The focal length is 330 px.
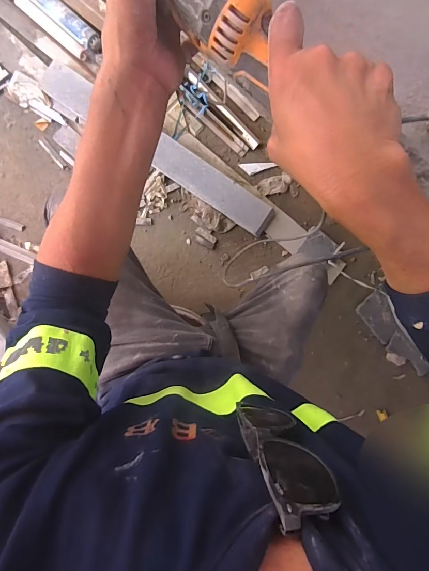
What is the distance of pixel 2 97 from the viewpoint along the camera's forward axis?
99.7 cm

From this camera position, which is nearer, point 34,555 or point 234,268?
point 34,555

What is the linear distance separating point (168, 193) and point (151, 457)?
0.908 meters

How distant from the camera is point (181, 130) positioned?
3.383 feet

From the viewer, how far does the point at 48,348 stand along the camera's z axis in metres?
0.277

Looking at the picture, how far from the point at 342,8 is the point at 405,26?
0.217 ft

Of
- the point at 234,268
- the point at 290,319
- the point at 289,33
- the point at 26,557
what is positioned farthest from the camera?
the point at 234,268

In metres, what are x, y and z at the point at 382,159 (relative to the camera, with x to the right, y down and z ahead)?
(0.113, -0.085, 0.219)

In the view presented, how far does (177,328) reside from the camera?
0.583 metres

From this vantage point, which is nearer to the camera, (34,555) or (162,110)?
(34,555)

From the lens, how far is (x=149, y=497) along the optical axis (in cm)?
18.8

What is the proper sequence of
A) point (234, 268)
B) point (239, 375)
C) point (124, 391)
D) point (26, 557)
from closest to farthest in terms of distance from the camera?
point (26, 557)
point (239, 375)
point (124, 391)
point (234, 268)

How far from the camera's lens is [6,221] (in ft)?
3.281

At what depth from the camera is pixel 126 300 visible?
0.539 meters

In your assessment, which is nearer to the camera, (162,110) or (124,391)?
(162,110)

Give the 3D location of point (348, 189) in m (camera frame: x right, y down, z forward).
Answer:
(0.094, -0.067, 0.227)

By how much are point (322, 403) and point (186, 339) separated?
702mm

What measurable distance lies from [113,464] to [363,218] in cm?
23.9

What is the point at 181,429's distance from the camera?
0.272 metres

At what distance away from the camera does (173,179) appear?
1.014m

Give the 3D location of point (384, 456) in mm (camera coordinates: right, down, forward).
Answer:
(557, 561, 1064)

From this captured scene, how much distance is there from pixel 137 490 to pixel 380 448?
1.141 meters

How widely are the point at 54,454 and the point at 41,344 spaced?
10.3 centimetres
